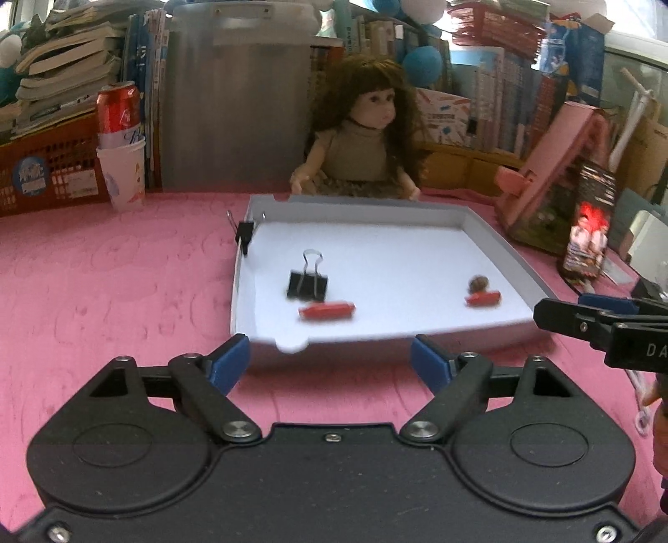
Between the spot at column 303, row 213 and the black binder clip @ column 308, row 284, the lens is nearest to the black binder clip @ column 308, row 284.
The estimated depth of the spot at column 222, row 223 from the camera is 364 mm.
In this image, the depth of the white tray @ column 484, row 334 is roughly 217 mm.
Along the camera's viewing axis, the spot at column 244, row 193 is 444 mm out.
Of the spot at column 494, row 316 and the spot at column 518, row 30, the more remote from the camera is the spot at column 518, row 30.
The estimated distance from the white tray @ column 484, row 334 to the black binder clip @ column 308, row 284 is 152 mm.
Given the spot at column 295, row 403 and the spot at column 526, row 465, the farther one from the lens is the spot at column 295, row 403.
